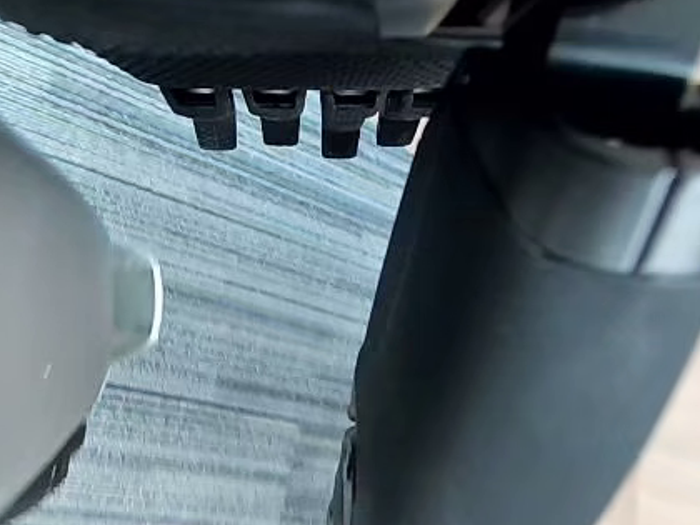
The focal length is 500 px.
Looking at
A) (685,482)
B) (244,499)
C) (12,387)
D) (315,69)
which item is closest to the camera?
(315,69)

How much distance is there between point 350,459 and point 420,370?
0.089 feet

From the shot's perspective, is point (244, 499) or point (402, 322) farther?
point (244, 499)

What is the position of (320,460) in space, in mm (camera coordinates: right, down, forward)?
(-33, 212, 544)

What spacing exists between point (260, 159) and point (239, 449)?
0.987 ft

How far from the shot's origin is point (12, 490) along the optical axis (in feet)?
0.351

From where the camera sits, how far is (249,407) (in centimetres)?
50.4

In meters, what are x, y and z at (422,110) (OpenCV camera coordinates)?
(0.017, -0.037, 0.122)

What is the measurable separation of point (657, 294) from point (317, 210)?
0.523 meters

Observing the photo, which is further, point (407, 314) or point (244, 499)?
point (244, 499)

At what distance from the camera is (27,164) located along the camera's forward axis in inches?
3.28

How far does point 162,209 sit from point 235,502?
29.6 centimetres

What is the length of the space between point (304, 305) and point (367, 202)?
153 millimetres

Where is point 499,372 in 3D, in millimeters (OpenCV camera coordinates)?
(16, 12, 57)

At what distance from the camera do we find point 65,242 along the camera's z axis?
97mm

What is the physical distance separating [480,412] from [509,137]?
31 millimetres

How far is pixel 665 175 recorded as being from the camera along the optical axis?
4.7cm

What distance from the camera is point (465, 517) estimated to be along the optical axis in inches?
2.60

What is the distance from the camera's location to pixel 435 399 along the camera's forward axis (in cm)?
6.2

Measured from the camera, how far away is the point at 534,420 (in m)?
0.059

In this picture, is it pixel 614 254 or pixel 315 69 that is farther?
pixel 315 69

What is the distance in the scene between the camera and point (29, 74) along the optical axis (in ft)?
1.351

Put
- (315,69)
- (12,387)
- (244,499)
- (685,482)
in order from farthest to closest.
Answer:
(685,482) > (244,499) > (12,387) > (315,69)
